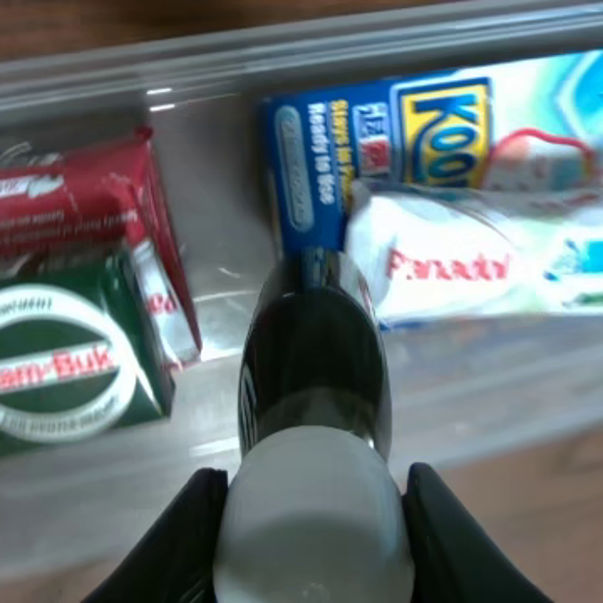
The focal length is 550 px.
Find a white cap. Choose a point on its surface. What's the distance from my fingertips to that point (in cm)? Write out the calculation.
Where the fingertips would meet: pixel (292, 495), depth ~ 9.5 cm
White cap: pixel (312, 545), depth ~ 7.1 cm
Ahead = object depth - fingertip depth = 7.1 - 9.5 = -2.4 cm
Right of the fingertips ~ 0.3 cm
Down from the fingertips ~ -0.2 cm
Distance = sqrt(ahead**2 + right**2 + down**2) = sqrt((-2.4)**2 + 0.3**2 + (-0.2)**2) = 2.4 cm
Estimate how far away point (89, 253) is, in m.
0.171
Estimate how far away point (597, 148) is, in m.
0.225
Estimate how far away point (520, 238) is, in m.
0.194
